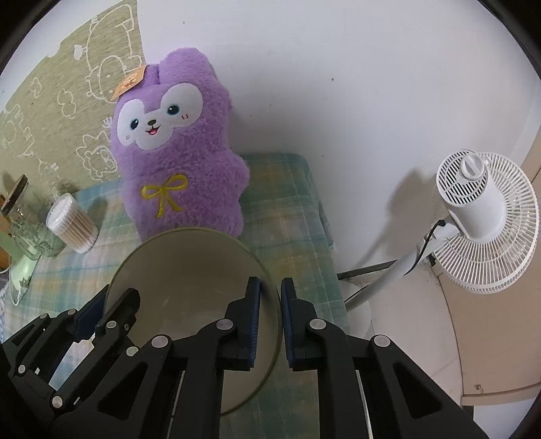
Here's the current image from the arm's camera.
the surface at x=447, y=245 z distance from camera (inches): 11.6
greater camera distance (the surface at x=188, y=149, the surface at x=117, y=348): surface at x=188, y=149
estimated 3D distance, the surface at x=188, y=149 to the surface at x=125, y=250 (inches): 6.1
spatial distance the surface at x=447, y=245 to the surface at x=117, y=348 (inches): 18.8
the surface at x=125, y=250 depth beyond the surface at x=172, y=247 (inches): 2.7
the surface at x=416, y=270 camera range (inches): 35.8
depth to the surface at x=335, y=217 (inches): 18.8
